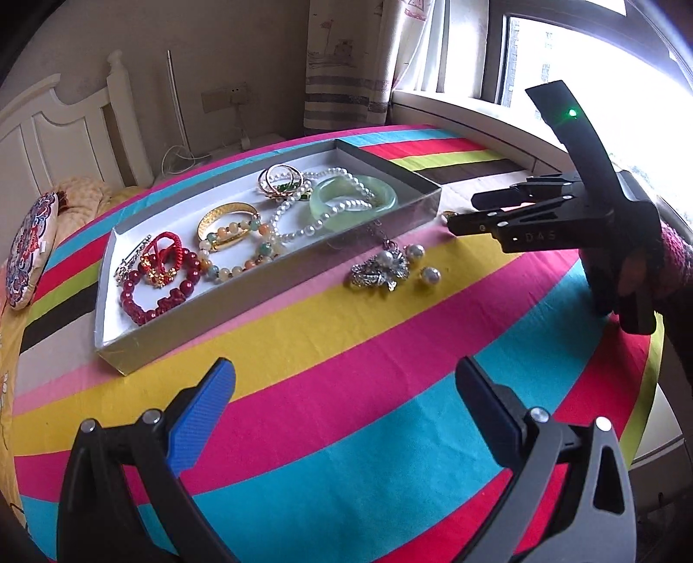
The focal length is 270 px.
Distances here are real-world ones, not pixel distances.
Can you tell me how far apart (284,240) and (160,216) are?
0.158 m

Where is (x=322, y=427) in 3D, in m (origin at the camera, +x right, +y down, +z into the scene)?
(-0.012, 0.070, 0.119)

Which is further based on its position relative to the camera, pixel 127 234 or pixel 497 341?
pixel 127 234

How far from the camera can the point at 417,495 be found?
0.094 meters

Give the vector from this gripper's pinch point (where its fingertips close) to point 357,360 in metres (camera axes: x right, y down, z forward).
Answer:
(0.007, 0.007, 0.014)

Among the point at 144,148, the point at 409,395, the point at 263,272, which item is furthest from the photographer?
the point at 144,148

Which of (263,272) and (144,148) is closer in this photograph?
(263,272)

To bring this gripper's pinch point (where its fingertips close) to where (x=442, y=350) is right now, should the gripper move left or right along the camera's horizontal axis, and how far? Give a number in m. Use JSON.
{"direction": "right", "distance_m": 0.057}

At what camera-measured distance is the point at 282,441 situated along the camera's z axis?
0.114 m

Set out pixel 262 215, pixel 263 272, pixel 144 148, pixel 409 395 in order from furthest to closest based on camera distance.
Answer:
pixel 144 148 → pixel 262 215 → pixel 263 272 → pixel 409 395

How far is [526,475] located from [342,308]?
139mm

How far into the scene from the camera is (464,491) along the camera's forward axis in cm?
9.2

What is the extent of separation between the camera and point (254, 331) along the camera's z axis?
6.19 inches

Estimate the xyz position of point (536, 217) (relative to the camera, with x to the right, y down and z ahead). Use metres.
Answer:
(0.121, -0.043, 0.134)

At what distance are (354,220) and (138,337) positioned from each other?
17.3cm

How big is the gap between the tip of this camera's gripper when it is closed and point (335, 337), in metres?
0.025

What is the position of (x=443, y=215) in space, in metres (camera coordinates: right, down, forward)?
(0.093, -0.066, 0.236)

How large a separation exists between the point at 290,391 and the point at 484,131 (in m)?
0.544

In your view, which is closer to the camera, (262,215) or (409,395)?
(409,395)

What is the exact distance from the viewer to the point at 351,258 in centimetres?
19.8

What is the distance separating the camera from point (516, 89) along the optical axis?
60.0 centimetres

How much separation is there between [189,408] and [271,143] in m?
0.949

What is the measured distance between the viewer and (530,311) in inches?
6.42

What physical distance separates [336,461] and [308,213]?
0.199m

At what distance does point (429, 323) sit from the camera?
16.0 cm

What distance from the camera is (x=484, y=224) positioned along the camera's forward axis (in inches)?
7.11

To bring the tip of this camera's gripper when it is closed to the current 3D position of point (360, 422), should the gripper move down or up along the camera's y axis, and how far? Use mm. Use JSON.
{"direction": "down", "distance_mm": 34}
